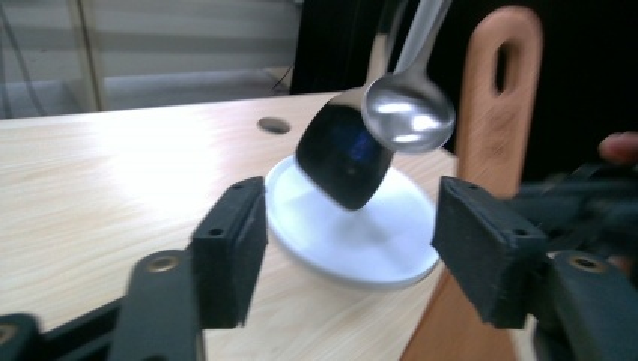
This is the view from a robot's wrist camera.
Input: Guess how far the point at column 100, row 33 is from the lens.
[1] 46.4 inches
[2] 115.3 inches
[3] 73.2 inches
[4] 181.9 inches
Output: 1
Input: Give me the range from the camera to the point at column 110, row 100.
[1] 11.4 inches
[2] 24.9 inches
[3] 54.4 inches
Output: 3
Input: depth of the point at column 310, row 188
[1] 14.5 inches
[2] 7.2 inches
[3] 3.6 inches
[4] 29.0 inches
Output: 1
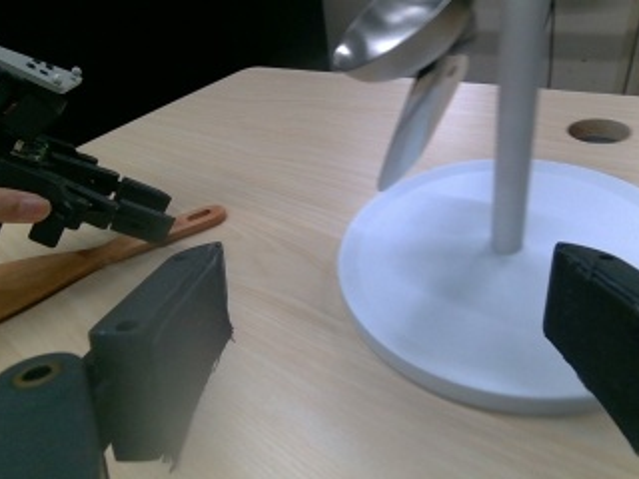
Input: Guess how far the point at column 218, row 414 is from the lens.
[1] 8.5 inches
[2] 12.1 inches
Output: 1
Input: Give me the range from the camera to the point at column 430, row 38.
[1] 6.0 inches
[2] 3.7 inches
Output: 1
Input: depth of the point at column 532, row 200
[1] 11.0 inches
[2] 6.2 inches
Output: 1
